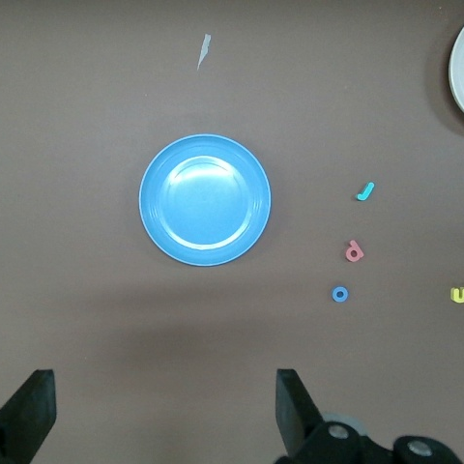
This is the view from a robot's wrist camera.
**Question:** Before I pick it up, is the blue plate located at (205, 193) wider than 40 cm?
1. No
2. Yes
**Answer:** 1

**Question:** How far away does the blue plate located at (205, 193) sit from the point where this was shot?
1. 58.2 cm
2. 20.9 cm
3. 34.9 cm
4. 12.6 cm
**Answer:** 1

